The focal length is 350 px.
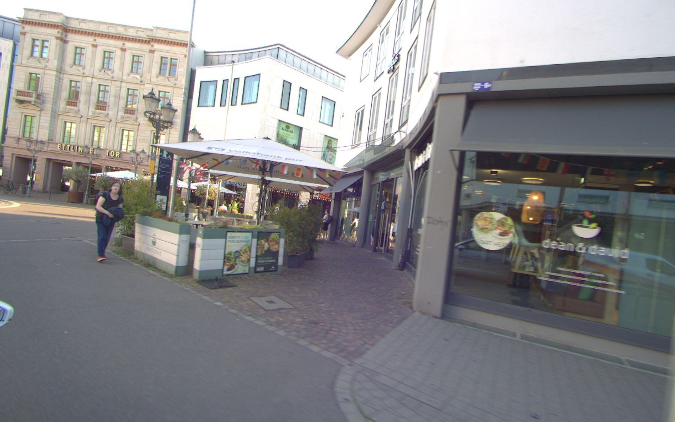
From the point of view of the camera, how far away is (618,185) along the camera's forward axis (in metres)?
6.40

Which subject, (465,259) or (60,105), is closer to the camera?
(465,259)

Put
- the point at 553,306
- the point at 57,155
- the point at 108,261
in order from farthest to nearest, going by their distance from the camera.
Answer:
the point at 57,155 > the point at 553,306 > the point at 108,261

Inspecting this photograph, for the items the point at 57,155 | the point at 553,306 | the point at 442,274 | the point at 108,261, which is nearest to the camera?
the point at 442,274

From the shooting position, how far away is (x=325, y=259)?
1121 cm

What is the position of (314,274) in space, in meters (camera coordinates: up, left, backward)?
(-1.25, 0.59, -8.42)

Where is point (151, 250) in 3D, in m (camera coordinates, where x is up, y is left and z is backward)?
(-0.61, 4.00, -7.39)

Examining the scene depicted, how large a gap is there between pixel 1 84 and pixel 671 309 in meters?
52.2

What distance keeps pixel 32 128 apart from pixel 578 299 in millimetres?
46284

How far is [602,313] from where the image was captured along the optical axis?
916 cm

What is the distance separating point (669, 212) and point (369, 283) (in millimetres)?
19972

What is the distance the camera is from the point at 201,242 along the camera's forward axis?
21.5 feet

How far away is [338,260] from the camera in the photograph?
37.1 ft

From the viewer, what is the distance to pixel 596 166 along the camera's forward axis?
626 centimetres

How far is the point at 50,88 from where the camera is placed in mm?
34293

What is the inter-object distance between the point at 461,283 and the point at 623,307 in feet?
16.2

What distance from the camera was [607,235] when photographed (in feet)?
73.4

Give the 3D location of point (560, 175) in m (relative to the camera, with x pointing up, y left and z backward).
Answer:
(0.83, -4.24, -6.64)

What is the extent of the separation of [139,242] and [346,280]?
4.76m

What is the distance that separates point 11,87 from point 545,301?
48.3 m

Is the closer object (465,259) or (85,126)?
(465,259)

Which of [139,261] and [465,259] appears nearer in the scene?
[139,261]

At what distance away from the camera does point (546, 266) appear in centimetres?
959
